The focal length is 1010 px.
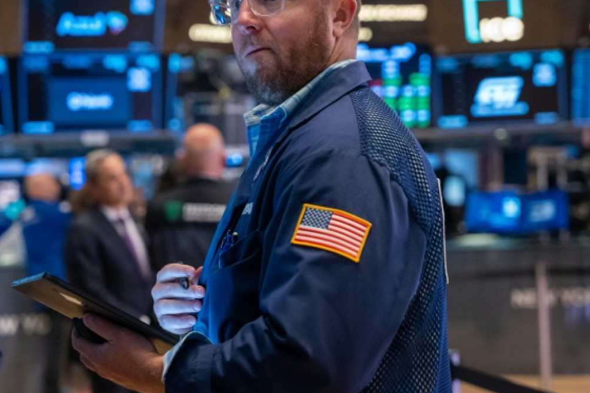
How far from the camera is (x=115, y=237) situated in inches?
211

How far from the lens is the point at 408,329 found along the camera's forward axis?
5.67 ft

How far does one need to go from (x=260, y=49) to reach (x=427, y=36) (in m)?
5.88

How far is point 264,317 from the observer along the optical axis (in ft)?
5.16

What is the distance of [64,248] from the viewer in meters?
5.48

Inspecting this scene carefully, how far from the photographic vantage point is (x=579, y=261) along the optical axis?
8083 mm

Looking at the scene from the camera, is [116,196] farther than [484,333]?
No

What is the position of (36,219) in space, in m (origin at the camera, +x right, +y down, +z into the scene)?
(-1.76, 0.16, 6.81)

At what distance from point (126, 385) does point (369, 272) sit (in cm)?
52

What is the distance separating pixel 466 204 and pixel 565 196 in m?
0.82

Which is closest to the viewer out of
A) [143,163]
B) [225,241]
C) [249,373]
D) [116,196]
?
[249,373]

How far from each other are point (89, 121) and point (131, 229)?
173 cm

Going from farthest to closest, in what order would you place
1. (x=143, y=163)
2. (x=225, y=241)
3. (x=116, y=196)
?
(x=143, y=163), (x=116, y=196), (x=225, y=241)

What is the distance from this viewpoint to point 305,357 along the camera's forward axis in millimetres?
1519

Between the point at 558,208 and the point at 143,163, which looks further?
the point at 143,163

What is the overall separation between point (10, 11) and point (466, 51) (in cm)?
333

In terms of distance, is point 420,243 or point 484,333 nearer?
point 420,243

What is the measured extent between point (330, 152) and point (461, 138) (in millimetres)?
6857

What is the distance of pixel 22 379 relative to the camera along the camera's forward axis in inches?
284

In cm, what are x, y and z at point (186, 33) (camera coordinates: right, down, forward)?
(-78, -117, 716)

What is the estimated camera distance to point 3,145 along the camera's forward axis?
23.7ft

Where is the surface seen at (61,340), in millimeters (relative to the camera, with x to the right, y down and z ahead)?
(-1538, 951, 6607)

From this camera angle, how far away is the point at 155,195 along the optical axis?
5.45 m
